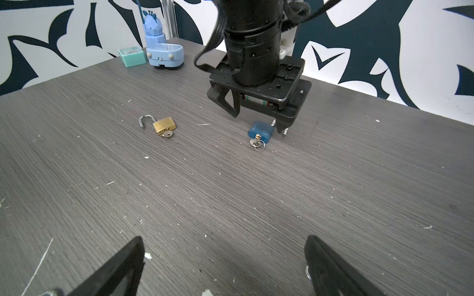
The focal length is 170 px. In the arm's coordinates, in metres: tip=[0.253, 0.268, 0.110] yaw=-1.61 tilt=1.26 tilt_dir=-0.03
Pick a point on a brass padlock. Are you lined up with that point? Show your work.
Brass padlock: at (165, 125)
Going straight down, the gripper lands at: (226, 281)
Offset right in the picture ~ -0.110 m
Offset up in the picture ~ 0.214 m
Picture right, in the arm's axes = (cos(yaw), sin(yaw)) = (cos(-1.61), sin(-1.61)) = (-0.039, -0.999)
Picture up, in the arm's axes = (-sin(yaw), cos(yaw)) = (0.999, -0.039)
Move = offset right * picture right + offset up * picture up = -0.110 * (-0.039, -0.999) + 0.214 * (0.999, -0.039) = (0.218, 0.102) m
New position = tip + move = (0.253, 0.268) + (0.218, 0.102) = (0.471, 0.370) m
Length of the move = sqrt(0.218**2 + 0.102**2) = 0.241 m
Lined up (within 0.02 m)? 0.241 >= 0.02, so no
